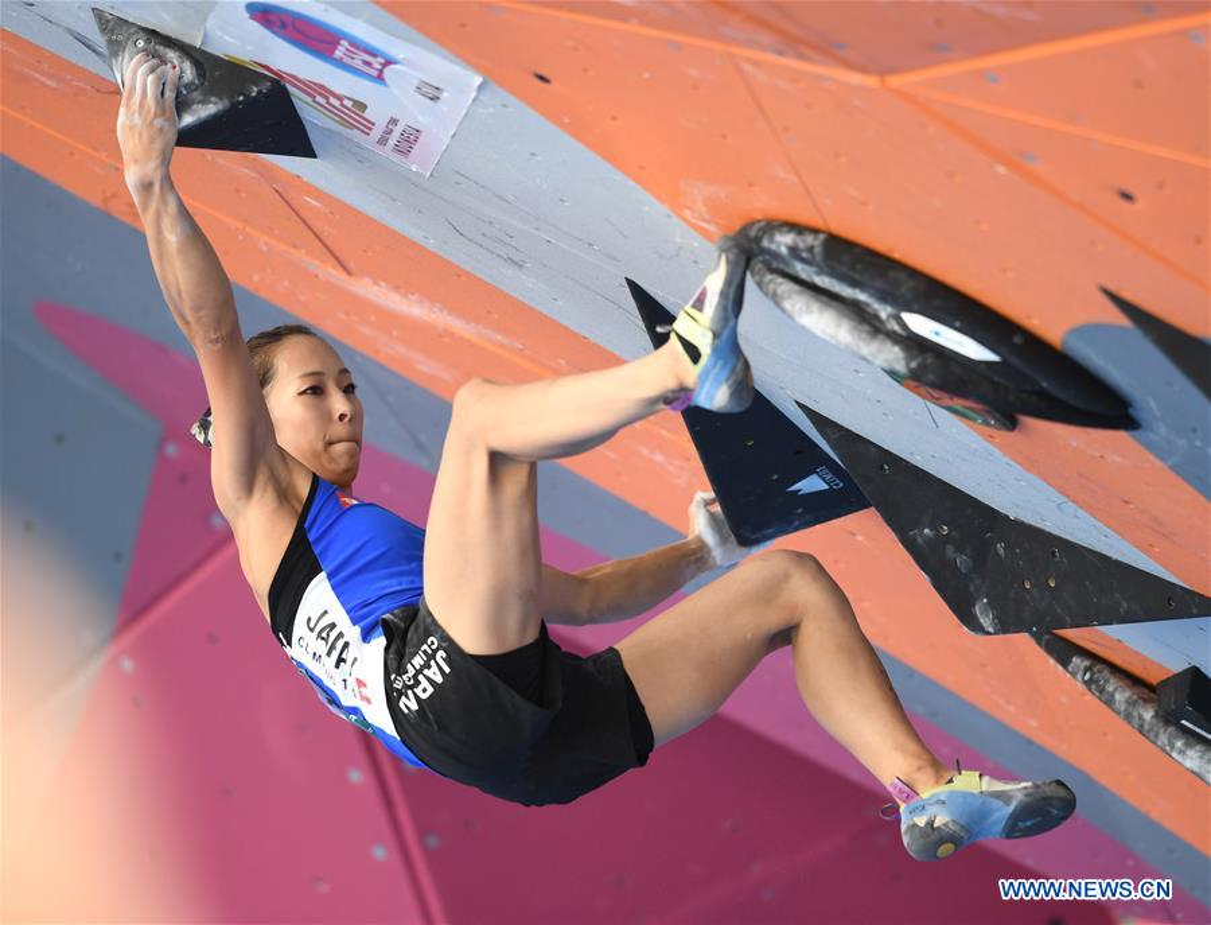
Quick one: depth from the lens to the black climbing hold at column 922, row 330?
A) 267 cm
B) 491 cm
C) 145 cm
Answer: A)
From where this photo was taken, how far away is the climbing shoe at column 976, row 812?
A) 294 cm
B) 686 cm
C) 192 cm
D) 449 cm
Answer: A)
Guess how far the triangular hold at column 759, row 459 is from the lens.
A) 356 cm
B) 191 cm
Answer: A)
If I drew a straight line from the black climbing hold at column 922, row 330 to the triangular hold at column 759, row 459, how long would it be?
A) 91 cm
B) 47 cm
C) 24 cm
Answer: A)
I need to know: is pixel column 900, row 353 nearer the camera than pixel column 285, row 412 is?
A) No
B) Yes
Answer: B)
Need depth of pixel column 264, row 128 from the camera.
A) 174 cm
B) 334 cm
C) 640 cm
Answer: B)
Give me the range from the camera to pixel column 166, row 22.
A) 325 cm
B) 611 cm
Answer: A)
